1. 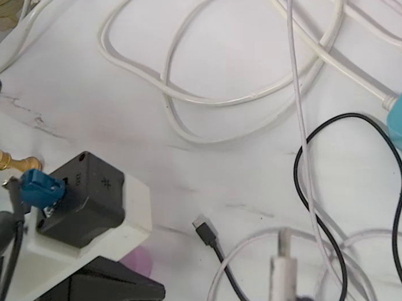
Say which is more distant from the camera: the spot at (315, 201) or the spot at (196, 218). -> The spot at (196, 218)
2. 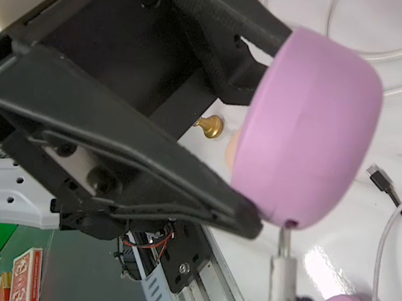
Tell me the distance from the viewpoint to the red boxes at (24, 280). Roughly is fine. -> About 732 millimeters
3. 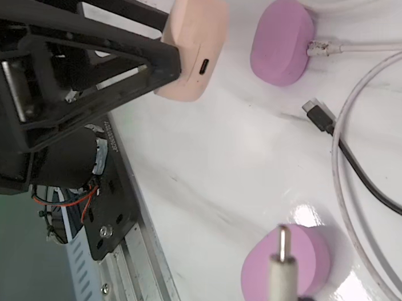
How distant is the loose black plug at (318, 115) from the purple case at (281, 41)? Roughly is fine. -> About 56 millimeters
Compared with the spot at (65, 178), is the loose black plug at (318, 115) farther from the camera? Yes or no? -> No
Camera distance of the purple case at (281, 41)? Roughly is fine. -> About 259 millimeters
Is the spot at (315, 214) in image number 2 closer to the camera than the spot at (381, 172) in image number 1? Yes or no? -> Yes
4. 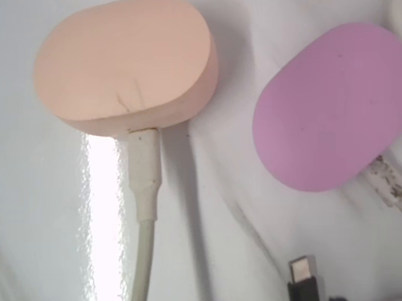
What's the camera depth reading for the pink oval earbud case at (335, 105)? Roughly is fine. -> About 115 millimeters
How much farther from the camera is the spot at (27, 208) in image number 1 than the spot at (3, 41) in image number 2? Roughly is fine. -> 64 millimeters
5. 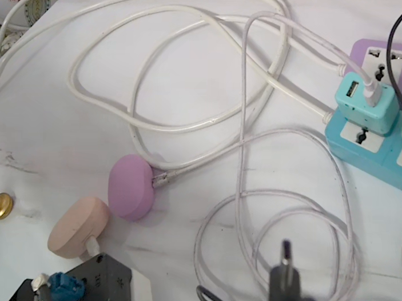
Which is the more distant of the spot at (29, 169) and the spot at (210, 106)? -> The spot at (29, 169)
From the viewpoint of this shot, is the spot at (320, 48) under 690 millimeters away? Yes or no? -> Yes
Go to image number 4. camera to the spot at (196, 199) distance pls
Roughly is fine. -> About 145 millimeters
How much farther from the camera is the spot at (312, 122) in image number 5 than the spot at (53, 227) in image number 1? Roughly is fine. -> 168 millimeters
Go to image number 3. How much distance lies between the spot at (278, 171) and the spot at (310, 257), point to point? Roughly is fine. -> About 68 millimeters
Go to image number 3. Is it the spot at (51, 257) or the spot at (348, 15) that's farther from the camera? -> The spot at (51, 257)
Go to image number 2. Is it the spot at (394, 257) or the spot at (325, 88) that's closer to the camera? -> The spot at (325, 88)
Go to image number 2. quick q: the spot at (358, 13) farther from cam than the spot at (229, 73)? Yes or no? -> Yes
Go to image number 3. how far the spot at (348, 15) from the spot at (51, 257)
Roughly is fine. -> About 409 millimeters
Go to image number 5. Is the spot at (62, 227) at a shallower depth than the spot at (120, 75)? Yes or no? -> Yes
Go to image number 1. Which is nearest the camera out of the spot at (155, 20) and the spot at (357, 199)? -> The spot at (357, 199)
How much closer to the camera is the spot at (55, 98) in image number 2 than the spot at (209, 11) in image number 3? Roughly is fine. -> 77 millimeters
